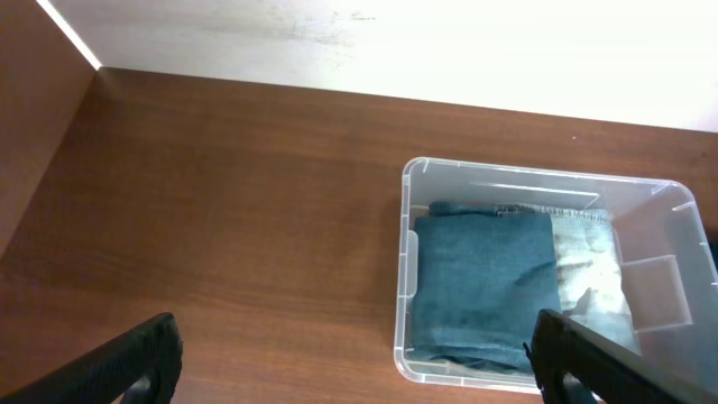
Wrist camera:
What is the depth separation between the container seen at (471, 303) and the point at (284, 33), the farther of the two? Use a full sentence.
The offset in depth of the point at (284, 33) relative to the container seen at (471, 303) is 0.129 m.

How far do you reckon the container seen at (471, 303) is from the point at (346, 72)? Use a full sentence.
The real-world distance between the container seen at (471, 303) and the point at (346, 72) is approximately 0.447 m.

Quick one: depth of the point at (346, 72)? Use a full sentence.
The point at (346, 72) lies at roughly 0.660 m from the camera.

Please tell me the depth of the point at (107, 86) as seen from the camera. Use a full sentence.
The distance from the camera to the point at (107, 86) is 0.700 m.

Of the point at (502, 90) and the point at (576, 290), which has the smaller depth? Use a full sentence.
Of the point at (576, 290) and the point at (502, 90), the one nearer the lens is the point at (576, 290).

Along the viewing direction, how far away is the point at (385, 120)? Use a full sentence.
The camera is separated from the point at (385, 120) by 0.682 m.

